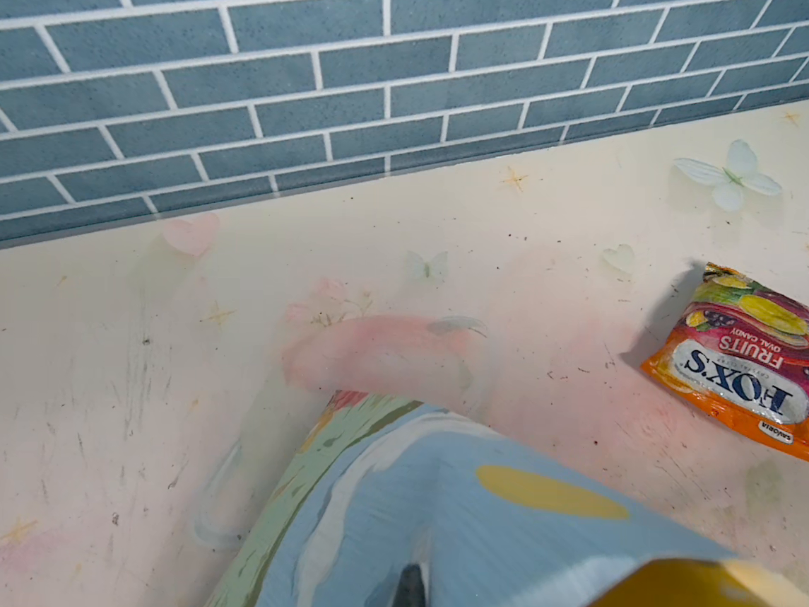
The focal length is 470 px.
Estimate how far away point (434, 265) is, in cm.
46.4
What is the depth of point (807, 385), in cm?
35.7
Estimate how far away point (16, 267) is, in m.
0.438
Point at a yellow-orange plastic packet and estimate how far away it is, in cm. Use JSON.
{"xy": [747, 357], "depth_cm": 37.9}
